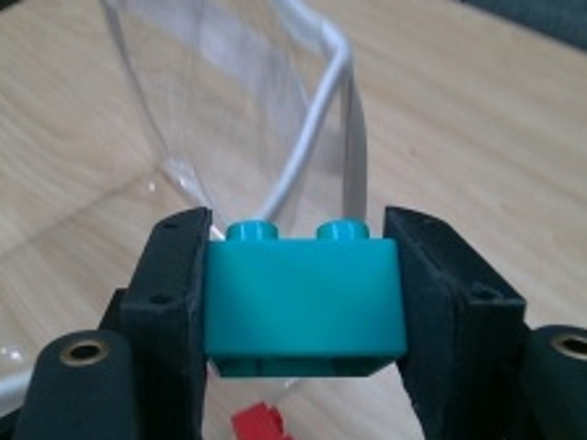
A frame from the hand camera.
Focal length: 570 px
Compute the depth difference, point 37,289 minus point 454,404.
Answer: 28.2 cm
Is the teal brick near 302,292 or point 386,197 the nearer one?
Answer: the teal brick near 302,292
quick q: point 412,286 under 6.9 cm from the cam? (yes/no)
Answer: no
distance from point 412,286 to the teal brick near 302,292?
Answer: 1.7 cm
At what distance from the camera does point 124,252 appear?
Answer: 37.5 cm
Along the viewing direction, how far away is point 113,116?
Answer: 45.7 cm
